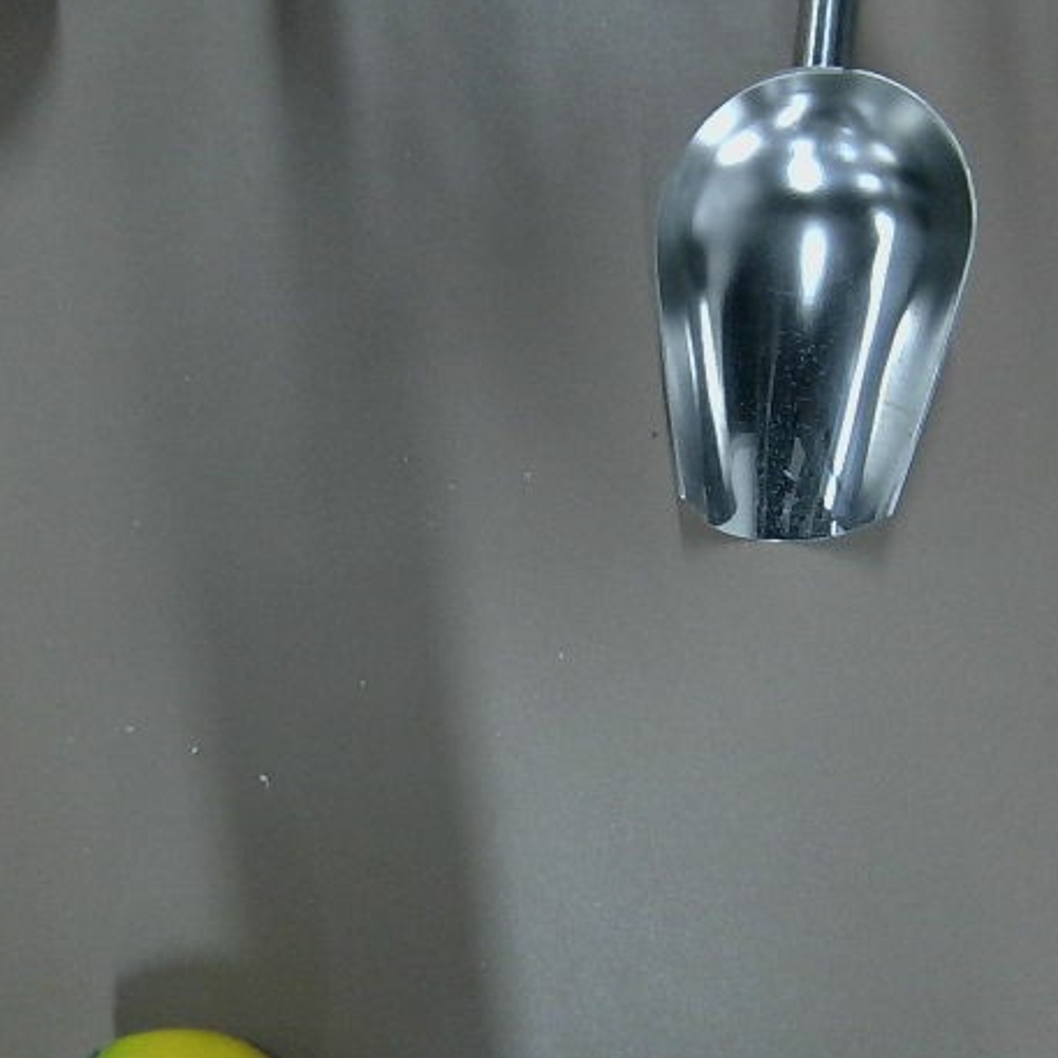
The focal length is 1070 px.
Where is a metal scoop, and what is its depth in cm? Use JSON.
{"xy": [818, 202], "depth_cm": 32.6}
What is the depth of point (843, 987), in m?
0.37
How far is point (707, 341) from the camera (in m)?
0.34
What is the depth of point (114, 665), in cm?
37.9
